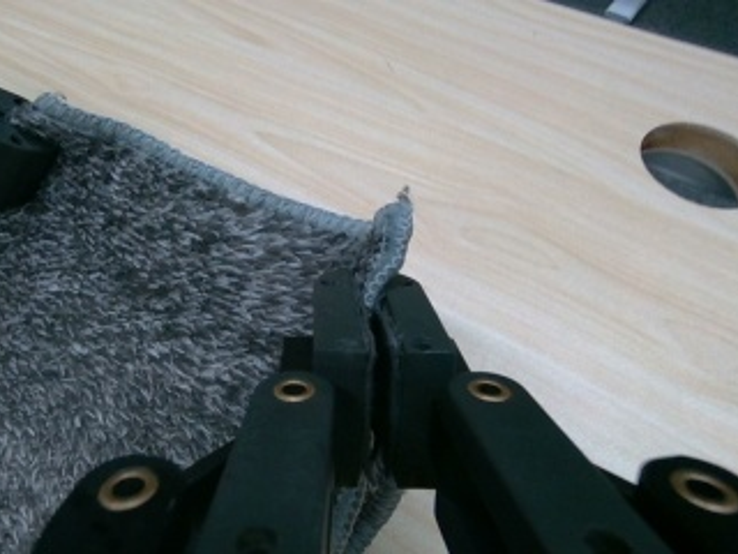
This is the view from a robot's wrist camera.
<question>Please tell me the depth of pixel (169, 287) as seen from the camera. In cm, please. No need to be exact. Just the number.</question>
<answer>11</answer>
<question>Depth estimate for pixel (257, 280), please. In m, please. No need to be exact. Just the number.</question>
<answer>0.10</answer>
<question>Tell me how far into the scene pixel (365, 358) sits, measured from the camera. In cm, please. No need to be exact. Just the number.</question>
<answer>7</answer>
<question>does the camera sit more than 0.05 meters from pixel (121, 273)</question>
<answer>Yes</answer>
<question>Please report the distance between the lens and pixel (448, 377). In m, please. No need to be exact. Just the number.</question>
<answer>0.08</answer>
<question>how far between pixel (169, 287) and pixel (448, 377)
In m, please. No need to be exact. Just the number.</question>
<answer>0.06</answer>
